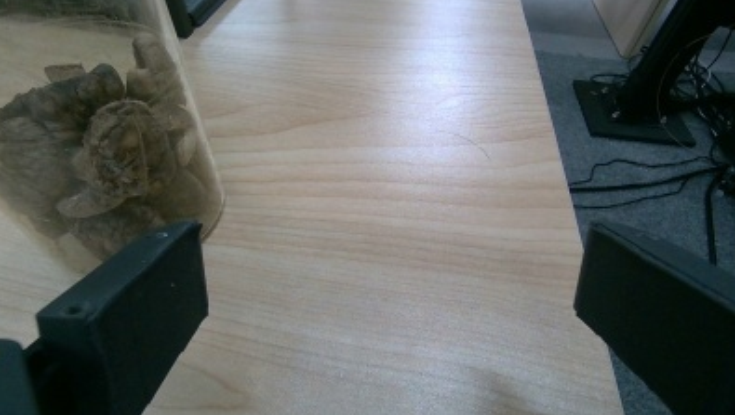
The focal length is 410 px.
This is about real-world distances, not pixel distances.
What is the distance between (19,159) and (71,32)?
3.6 centimetres

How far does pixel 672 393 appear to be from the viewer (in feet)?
0.24

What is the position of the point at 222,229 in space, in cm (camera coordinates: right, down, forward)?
(-5.4, 0.8, 14.8)

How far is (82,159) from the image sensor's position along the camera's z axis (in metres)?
0.10

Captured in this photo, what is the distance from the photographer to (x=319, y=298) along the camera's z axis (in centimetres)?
13.1

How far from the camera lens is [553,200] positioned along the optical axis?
16.3 centimetres

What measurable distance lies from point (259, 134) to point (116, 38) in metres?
0.09

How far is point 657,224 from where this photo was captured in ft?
3.37

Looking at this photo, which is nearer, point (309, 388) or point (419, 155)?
point (309, 388)

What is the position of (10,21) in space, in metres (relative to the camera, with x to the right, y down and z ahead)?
(-0.075, -0.039, 0.082)

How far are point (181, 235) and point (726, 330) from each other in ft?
0.31

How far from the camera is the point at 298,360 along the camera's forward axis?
0.12 m

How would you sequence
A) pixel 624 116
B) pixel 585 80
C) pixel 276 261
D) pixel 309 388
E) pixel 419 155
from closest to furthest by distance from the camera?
pixel 309 388, pixel 276 261, pixel 419 155, pixel 624 116, pixel 585 80

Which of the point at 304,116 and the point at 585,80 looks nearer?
the point at 304,116

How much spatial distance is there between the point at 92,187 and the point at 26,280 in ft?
0.18

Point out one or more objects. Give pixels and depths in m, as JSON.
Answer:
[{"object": "wooden table", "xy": [382, 172], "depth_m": 0.171}, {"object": "grey floor", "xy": [566, 41], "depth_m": 1.675}]

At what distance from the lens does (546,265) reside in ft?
0.47

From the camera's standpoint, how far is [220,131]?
0.18m
